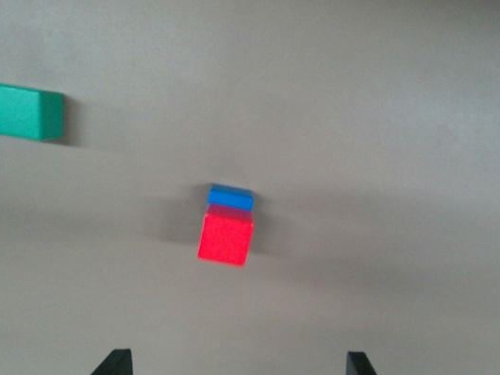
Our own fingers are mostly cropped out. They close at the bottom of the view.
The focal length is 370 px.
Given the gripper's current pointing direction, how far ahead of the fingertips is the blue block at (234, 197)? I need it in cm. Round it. ~26 centimeters.
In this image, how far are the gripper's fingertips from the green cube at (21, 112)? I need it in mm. ~357 millimeters.
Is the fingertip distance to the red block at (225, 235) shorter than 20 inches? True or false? True.
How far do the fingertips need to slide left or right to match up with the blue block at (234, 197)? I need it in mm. Left: 24 millimeters.
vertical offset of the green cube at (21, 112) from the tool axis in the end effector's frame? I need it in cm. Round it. Up: 15 centimeters.
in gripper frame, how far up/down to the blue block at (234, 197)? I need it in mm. Up: 65 millimeters.
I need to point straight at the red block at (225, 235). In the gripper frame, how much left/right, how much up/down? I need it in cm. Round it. Left: 3 centimeters and up: 3 centimeters.
